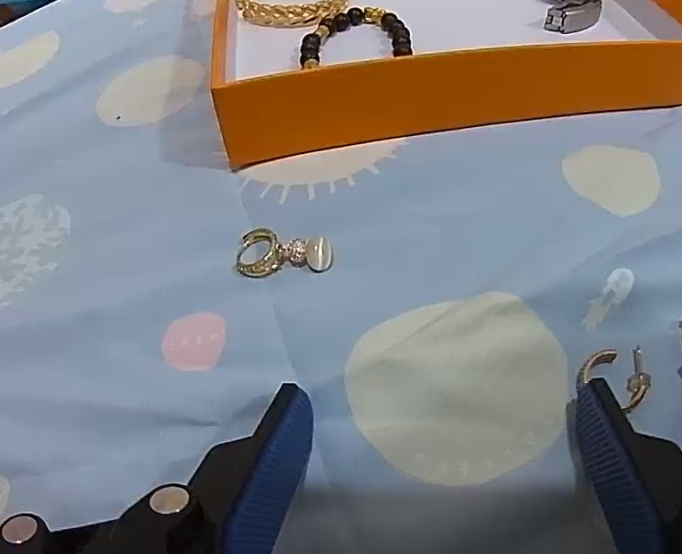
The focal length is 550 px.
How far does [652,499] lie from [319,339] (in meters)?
0.090

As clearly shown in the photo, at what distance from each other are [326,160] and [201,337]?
0.072 meters

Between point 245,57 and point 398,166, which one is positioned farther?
point 245,57

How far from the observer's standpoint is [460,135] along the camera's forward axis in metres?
0.181

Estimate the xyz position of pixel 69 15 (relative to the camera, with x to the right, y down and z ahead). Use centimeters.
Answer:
(-17.7, -15.5, 28.6)

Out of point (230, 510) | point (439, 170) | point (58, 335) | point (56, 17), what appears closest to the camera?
point (230, 510)

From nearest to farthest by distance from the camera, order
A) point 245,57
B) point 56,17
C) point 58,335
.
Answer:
point 58,335
point 245,57
point 56,17

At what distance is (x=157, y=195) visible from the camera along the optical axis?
0.179 meters

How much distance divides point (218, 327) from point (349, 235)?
4.6 cm

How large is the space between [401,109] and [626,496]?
135 millimetres

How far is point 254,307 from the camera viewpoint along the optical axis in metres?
0.149

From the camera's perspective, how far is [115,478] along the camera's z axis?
0.124 meters

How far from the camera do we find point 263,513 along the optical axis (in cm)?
9.0

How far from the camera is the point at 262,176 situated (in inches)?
7.03

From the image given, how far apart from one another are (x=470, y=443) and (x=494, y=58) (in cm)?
11.8

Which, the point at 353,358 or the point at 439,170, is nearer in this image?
the point at 353,358

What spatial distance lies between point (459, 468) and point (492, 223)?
74 millimetres

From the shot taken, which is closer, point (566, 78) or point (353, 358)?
point (353, 358)

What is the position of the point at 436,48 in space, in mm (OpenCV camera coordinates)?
(39, -98, 220)

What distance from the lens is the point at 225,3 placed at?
0.216m

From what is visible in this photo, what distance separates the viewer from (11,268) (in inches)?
6.60

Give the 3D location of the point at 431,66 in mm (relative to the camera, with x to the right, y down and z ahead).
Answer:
(27, -66, 161)

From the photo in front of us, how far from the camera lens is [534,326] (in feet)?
0.447
